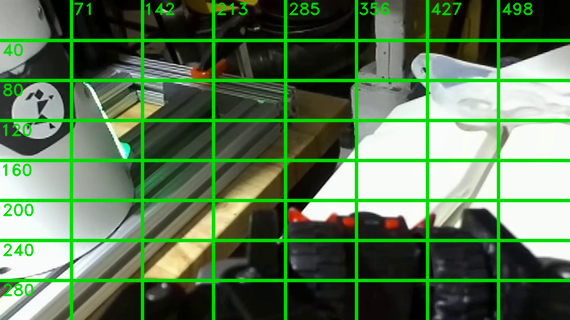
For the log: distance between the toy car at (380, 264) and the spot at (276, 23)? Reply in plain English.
166.7 centimeters or so.

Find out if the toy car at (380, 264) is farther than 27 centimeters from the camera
Nope

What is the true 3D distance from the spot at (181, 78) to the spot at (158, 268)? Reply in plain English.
Close to 25.7 centimeters.

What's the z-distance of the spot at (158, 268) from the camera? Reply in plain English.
About 44.8 centimeters from the camera.

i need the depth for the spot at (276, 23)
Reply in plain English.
I'd say 175.0 centimeters.

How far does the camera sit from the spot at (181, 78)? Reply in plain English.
It's about 63.3 centimeters away.

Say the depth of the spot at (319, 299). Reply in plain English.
13.9 centimeters.

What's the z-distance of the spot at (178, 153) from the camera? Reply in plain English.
Around 51.4 centimeters.

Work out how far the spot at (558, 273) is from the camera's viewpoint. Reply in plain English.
Somewhere near 12.4 centimeters.

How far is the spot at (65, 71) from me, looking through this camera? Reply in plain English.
38.7 centimeters, roughly.

